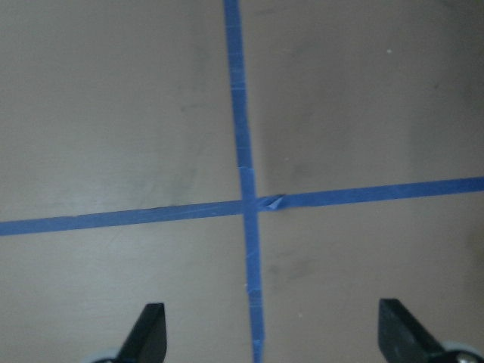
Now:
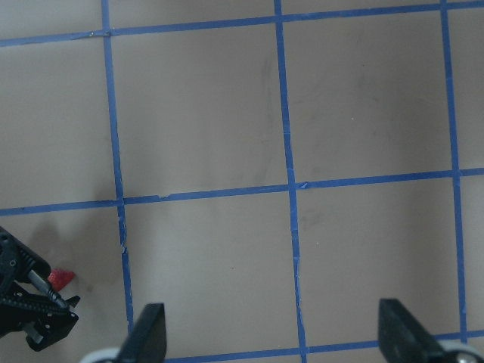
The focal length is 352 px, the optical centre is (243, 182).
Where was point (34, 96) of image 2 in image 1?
out of view
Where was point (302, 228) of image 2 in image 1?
[271, 286]
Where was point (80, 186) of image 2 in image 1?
out of view
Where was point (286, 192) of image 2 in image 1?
[239, 216]
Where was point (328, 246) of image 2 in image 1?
[322, 319]
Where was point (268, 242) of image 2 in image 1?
[202, 312]
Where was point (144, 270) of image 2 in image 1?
out of view
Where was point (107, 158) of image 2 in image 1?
out of view
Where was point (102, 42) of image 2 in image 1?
out of view
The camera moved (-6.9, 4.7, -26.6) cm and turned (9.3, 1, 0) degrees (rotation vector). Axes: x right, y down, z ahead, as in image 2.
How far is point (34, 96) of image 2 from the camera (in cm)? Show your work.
Same point in image 1: out of view, so can't triangulate
Estimated depth: about 48.3 cm
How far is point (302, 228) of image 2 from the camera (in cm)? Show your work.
Same point in image 1: (271, 286)
Lens distortion: small
Corrected for the turn = (271, 286) rotated by (-9.3, -1, 0) degrees = (266, 352)
Shift in y = 352 - 228 = 124 px
Pixels from centre = 352 - 182 = 170 px
Depth = (focal length * move down - pixels from centre * move ahead) / shift = (352 * 4.7 - 170 * (-26.6)) / 124 = (1654.4 - (-4522)) / 124 = 6176.4 / 124 = 49.8 cm
